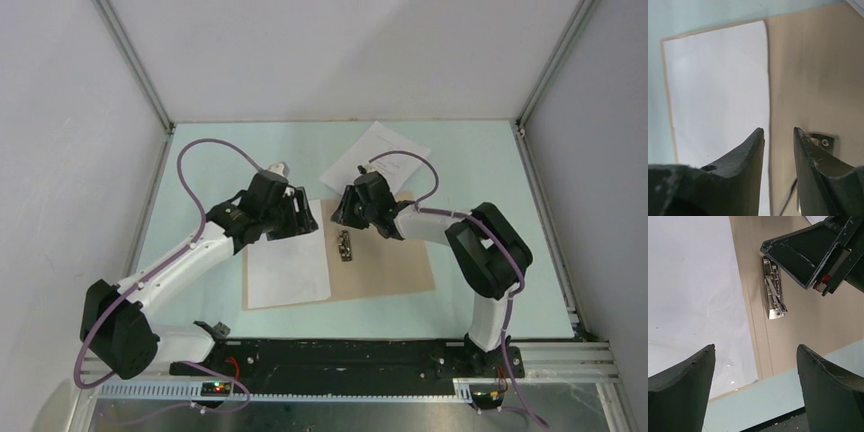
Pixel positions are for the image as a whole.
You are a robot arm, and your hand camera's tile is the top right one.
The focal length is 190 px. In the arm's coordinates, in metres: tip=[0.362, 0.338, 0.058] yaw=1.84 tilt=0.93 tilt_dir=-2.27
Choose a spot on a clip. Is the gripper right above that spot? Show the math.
Clip: at (821, 140)
Spot straight below the gripper: (800, 120)
Gap right in the picture: about 0.021 m
Gap up in the picture: about -0.015 m
Picture right, in the arm's axes = (cos(yaw), sin(yaw)) = (cos(1.84), sin(1.84)) = (-0.266, 0.964)
Picture up, in the arm's axes = (-sin(yaw), cos(yaw)) = (-0.964, -0.266)
Move = gap right * picture right + gap up * picture up = 0.021 * (-0.266, 0.964) + (-0.015) * (-0.964, -0.266) = (0.009, 0.024) m
New position = tip + move = (0.362, 0.338) + (0.009, 0.024) = (0.371, 0.362) m
Distance to move = sqrt(0.009^2 + 0.024^2) = 0.026 m
Lined up (within 0.02 m)? 0.026 >= 0.02, so no
